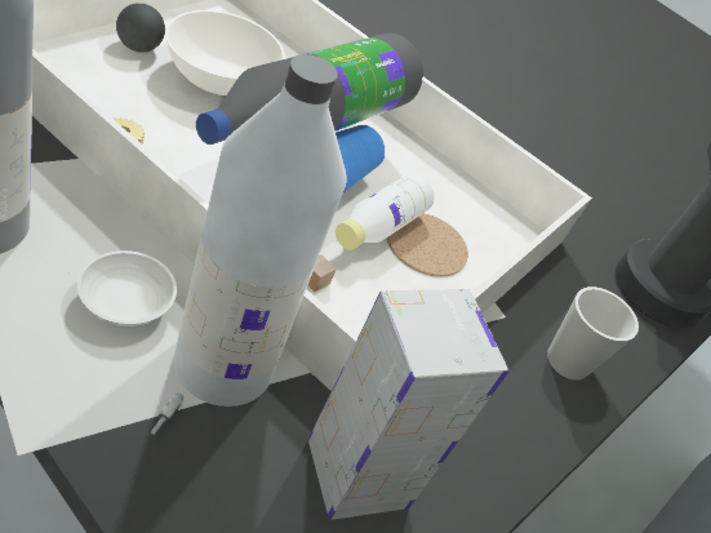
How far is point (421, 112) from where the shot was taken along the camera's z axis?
1.01m

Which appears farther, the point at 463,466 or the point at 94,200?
the point at 94,200

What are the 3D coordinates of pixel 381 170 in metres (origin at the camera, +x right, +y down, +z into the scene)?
(0.031, -0.116, 0.949)

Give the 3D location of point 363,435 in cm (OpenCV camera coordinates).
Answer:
(0.5, 12.0, 56.0)

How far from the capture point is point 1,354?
0.64 m

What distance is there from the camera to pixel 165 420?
63.5cm

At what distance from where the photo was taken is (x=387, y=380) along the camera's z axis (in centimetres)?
52.2

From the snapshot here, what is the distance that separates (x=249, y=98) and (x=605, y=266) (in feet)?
1.60

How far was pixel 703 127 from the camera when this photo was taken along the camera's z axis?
1.30 m

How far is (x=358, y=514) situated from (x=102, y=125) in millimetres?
437

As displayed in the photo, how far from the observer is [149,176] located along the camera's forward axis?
0.75 m

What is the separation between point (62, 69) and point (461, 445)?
0.61m

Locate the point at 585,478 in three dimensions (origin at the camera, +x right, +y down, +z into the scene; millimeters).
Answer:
(540, 497, 1852)

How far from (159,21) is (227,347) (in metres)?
0.51

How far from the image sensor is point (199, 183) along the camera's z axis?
0.84 meters

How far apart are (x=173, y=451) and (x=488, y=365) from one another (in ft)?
0.88

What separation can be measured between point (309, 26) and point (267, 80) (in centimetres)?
34.9

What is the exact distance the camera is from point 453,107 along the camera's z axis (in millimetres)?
971

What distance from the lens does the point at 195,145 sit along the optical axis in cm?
88.0
